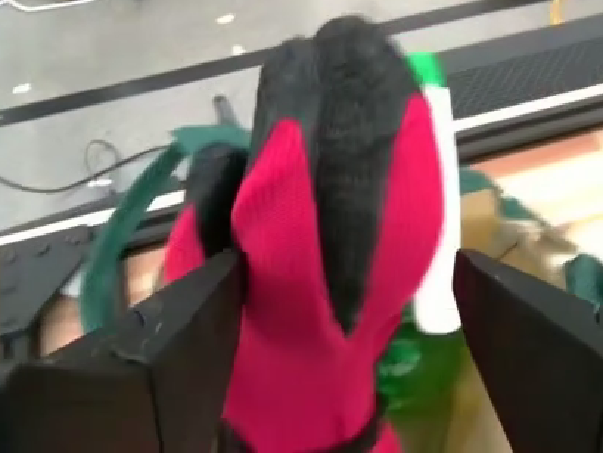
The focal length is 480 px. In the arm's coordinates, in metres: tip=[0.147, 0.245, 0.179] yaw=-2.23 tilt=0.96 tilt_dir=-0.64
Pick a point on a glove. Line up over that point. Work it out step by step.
Glove: at (328, 247)
Going straight down, the gripper lands at: (353, 274)
Gap right in the picture ≈ -0.006 m
Gap up in the picture ≈ 0.003 m
Picture right, in the arm's axes = (cos(yaw), sin(yaw)) = (cos(-2.23), sin(-2.23)) = (-0.612, -0.790)
Picture up, in the arm's axes = (-sin(yaw), cos(yaw)) = (0.790, -0.612)
Move = gap right × picture right + gap up × picture up = -0.006 × (-0.612, -0.790) + 0.003 × (0.790, -0.612) = (0.006, 0.003) m
New position = tip + move = (0.147, 0.245) + (0.006, 0.003) = (0.153, 0.248) m
Length of the move = √(0.006² + 0.003²) = 0.007 m
Lined up already (within 0.02 m)? 0.007 < 0.02, so yes
